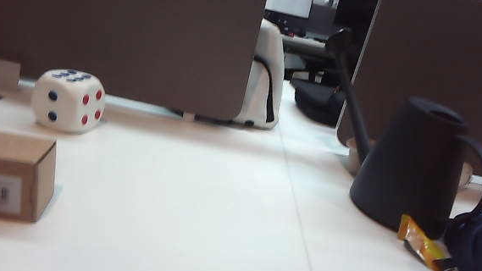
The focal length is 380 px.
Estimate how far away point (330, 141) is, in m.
0.890
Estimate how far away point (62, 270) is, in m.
0.344
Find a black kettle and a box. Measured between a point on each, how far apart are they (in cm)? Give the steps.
Black kettle: at (417, 169), depth: about 52.9 cm
Box: at (6, 174), depth: about 37.2 cm
Difference across the image: about 46.7 cm
Depth difference = 52.9 - 37.2 = 15.7 cm
Straight-line distance = sqrt(difference across the image^2 + depth difference^2) = sqrt(46.7^2 + 15.7^2) = 49.3 cm
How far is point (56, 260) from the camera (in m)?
0.353
